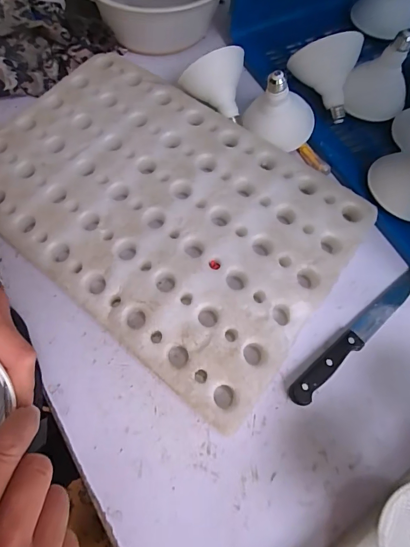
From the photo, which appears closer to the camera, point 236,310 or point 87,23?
point 236,310

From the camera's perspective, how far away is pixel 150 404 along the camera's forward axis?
0.454m

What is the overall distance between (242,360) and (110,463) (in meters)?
0.192

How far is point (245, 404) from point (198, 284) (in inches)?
5.74

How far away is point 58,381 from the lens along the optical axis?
1.495ft

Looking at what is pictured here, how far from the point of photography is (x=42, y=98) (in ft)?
1.821

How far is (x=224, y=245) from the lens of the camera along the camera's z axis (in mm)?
487

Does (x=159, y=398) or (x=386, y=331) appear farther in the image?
(x=386, y=331)

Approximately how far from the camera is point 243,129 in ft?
1.808

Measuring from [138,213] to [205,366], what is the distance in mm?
220

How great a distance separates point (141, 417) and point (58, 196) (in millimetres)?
320

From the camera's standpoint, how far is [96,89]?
0.556 m

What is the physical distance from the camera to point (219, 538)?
0.423m

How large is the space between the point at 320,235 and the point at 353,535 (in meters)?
0.323

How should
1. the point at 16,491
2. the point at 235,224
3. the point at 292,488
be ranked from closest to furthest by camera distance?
the point at 16,491, the point at 292,488, the point at 235,224

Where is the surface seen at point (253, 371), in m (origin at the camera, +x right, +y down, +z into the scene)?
(0.053, 0.110, 0.440)

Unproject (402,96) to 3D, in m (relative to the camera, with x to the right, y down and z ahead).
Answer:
(0.305, -0.278, 0.552)

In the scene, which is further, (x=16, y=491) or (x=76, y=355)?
(x=76, y=355)

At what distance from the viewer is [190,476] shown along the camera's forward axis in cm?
43.8

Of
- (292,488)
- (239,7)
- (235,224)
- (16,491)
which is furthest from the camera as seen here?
(239,7)

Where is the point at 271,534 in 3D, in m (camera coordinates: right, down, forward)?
(0.065, 0.268, 0.426)

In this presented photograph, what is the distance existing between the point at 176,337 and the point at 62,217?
23.2 cm

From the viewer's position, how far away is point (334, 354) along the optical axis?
1.569ft
